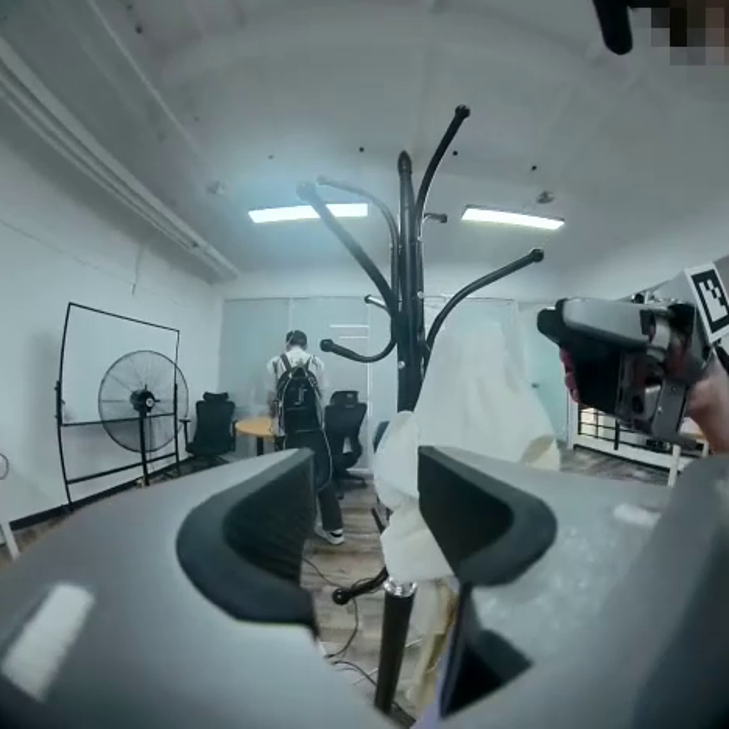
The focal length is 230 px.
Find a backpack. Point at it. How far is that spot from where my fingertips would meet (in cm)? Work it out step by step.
Where the fingertips would meet: pixel (376, 441), depth ~ 11.0 cm
Backpack: pixel (299, 394), depth ~ 153.1 cm
Ahead = object depth - fingertip depth = 153.1 - 11.0 = 142.1 cm
Right of the fingertips ~ -42.0 cm
Down from the fingertips ~ 36.4 cm
Total distance = sqrt(ahead**2 + right**2 + down**2) = sqrt(142.1**2 + (-42.0)**2 + 36.4**2) = 152.6 cm
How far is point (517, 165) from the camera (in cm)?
208.7
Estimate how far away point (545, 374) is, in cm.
274.3
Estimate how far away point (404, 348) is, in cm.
31.8
